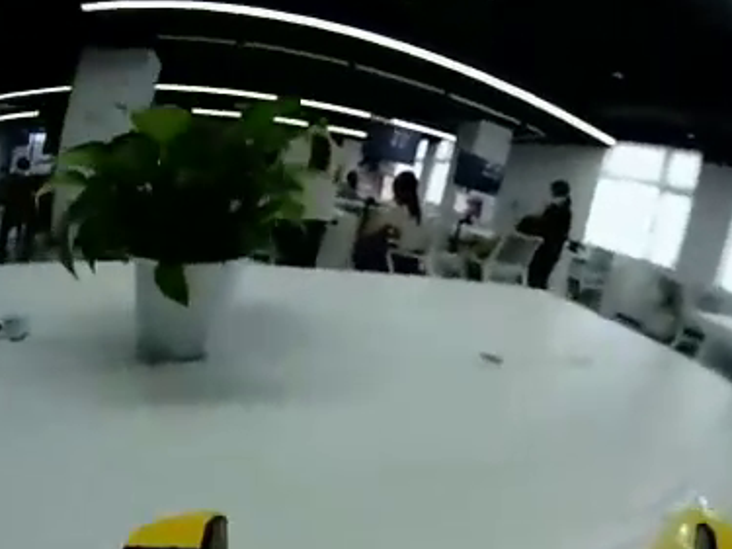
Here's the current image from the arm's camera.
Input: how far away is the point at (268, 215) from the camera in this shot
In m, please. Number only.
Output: 0.513
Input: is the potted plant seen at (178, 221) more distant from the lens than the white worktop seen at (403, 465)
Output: Yes.
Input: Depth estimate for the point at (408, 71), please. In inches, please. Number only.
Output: 199.3
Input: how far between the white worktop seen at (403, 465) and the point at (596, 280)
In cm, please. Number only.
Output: 488.5
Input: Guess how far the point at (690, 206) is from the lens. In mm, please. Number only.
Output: 3844
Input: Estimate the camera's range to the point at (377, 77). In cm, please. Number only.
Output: 544.5
